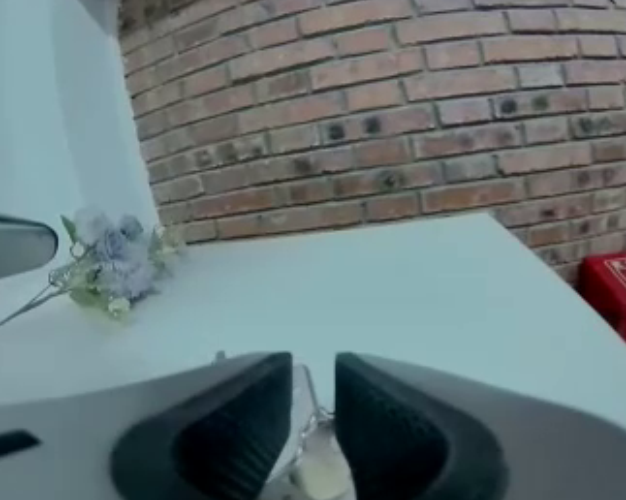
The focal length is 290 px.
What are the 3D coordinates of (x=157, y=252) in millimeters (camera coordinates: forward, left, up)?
(360, 205, -7)

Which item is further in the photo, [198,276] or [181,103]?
[181,103]

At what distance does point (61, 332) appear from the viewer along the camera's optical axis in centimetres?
26.9

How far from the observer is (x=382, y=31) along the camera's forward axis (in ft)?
1.573

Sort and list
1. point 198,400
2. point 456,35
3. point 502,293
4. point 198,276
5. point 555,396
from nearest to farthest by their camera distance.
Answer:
1. point 198,400
2. point 555,396
3. point 502,293
4. point 198,276
5. point 456,35

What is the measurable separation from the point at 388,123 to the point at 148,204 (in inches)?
25.00

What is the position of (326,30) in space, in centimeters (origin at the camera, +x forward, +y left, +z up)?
(49.6, -3.0, 44.7)

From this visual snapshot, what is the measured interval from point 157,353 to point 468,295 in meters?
0.262

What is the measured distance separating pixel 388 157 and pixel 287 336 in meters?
0.467

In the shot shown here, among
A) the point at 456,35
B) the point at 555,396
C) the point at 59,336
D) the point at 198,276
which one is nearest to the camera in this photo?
the point at 555,396

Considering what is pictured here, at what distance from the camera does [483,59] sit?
463 mm

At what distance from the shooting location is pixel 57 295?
1.085ft

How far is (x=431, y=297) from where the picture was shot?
0.774ft

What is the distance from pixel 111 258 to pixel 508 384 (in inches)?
14.26

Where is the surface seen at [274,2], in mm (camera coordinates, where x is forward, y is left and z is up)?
(488, 82, 522)

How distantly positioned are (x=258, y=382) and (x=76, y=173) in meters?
0.677

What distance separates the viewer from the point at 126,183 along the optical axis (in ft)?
2.115

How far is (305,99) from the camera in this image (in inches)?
22.02

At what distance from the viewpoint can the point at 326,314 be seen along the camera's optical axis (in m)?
0.245

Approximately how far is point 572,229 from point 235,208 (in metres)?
0.804

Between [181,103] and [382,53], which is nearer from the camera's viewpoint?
[382,53]

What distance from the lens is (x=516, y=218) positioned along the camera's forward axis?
56.9 cm
